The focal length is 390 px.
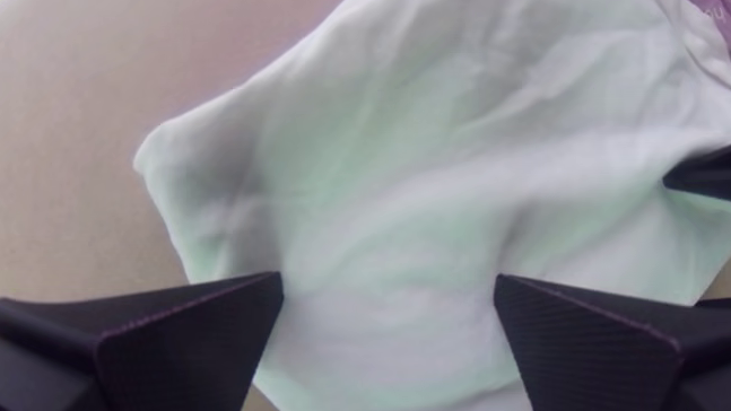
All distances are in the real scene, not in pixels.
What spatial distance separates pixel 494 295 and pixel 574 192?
0.148 ft

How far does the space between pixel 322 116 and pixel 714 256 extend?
7.70 inches

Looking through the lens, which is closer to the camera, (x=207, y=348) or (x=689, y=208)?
(x=207, y=348)

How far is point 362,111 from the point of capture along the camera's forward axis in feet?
0.371

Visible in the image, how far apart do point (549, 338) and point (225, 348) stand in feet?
0.243

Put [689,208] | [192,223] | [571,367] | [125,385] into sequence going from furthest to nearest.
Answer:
[689,208] > [192,223] > [571,367] > [125,385]

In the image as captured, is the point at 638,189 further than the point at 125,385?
Yes

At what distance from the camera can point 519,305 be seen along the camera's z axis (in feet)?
0.319

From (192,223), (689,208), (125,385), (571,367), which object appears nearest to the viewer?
(125,385)

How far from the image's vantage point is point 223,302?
0.079m

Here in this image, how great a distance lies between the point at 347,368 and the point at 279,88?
0.087 meters

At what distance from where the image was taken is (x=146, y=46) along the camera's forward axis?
14.2 cm

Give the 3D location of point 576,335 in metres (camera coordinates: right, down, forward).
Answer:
(0.043, 0.027, 0.068)

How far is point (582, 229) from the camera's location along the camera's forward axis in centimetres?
12.5

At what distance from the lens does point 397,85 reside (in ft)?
0.370

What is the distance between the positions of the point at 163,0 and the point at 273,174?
0.116 meters

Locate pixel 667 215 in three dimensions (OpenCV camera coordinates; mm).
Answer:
(128, 6, 130)

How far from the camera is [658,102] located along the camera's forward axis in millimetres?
129

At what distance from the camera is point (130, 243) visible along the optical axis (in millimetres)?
127

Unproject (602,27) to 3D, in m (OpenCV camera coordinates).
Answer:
(0.095, -0.071, 0.124)

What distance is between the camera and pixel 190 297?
7.1 centimetres

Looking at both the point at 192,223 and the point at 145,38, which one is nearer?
the point at 192,223

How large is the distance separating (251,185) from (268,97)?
0.026m
